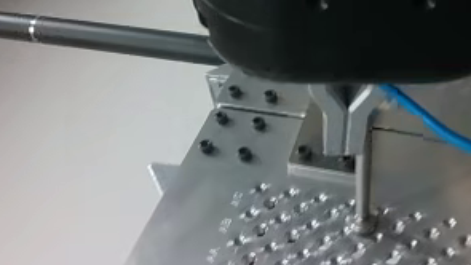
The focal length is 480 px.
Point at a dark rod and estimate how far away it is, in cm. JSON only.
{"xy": [138, 42], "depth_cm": 50.1}
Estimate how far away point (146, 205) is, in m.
1.23
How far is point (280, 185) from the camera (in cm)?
32.3
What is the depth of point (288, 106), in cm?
37.5
